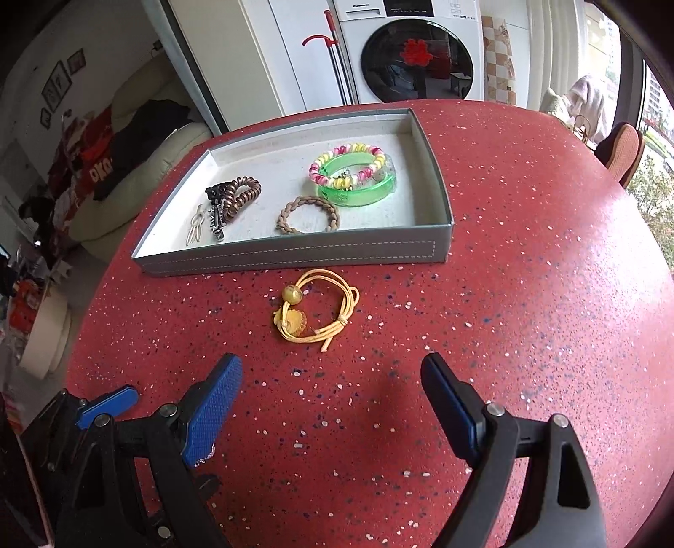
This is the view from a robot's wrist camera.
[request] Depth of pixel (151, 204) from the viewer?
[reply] 0.360 metres.
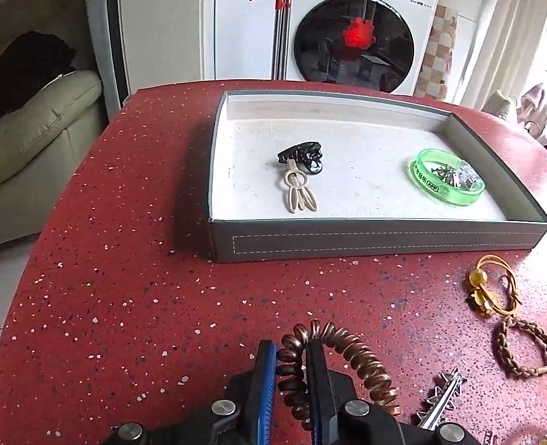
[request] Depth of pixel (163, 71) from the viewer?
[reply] 0.862 metres.
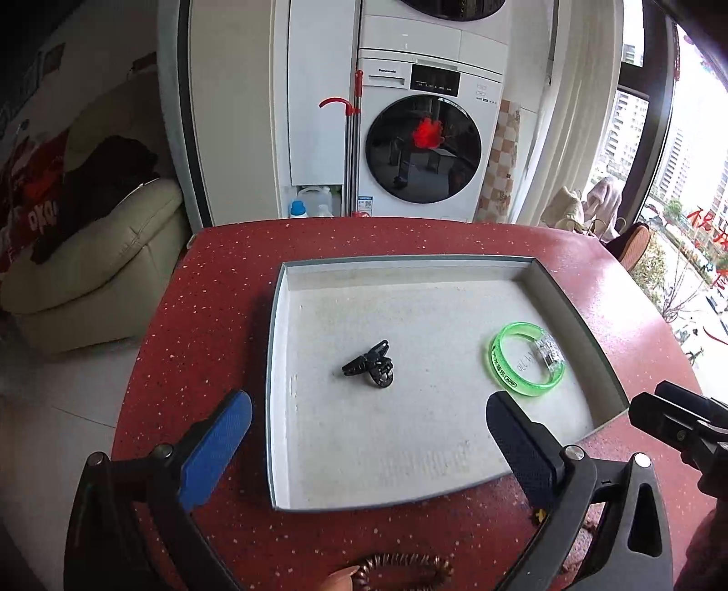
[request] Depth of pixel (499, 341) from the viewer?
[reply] 0.227 metres.
